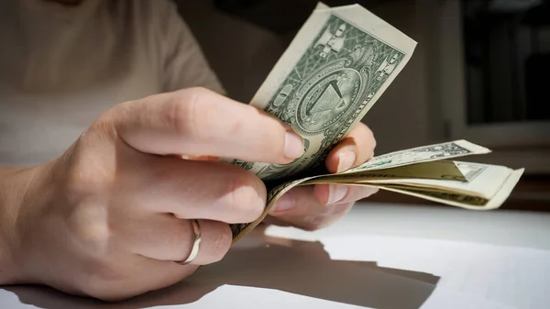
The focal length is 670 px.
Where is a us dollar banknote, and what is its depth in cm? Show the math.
Pixel: (418, 179)
Opposite edges: (231, 226), (522, 171)
Span in pixels = √((522 - 231)² + (226 - 171)²) = 296 px
Physical span ≈ 13.7 cm
Distance = focal length · physical span / span in pixels = 670 · 13.7 / 296 = 31.0 cm
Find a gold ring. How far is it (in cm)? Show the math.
Pixel: (194, 244)
Opposite edges: (188, 263), (198, 220)
Span in pixels = √((198 - 188)² + (263 - 220)²) = 44 px
Physical span ≈ 1.9 cm
Distance = focal length · physical span / span in pixels = 670 · 1.9 / 44 = 28.9 cm
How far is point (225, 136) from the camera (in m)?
0.262
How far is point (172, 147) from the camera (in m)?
0.265
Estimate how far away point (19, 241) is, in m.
0.305
